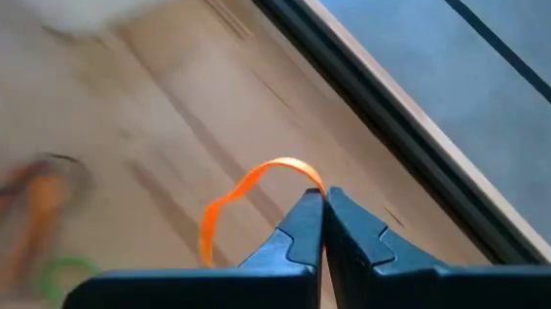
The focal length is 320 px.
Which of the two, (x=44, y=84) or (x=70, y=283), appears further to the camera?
(x=44, y=84)

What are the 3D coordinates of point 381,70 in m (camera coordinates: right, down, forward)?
(0.077, -0.061, 0.224)

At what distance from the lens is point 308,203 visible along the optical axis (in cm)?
9.0

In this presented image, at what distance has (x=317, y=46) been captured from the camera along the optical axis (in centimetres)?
21.3

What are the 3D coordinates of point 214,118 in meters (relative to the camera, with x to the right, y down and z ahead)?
(-0.039, -0.024, 0.209)

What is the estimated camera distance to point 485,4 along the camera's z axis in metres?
1.433

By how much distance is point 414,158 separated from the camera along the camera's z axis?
204 mm

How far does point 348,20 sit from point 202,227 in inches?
52.31

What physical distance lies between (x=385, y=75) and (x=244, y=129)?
0.108m

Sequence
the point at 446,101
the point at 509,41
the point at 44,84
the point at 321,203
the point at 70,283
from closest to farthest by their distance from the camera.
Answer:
the point at 321,203 < the point at 70,283 < the point at 44,84 < the point at 446,101 < the point at 509,41

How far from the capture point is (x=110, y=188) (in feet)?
0.621

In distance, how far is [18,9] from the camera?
0.709 ft

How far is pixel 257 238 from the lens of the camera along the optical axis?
0.190 metres

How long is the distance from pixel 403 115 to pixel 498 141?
1.304m

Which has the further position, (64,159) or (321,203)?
(64,159)

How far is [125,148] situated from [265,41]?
120 millimetres

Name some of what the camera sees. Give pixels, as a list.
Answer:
- orange band [244, 184]

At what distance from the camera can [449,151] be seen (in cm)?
20.3
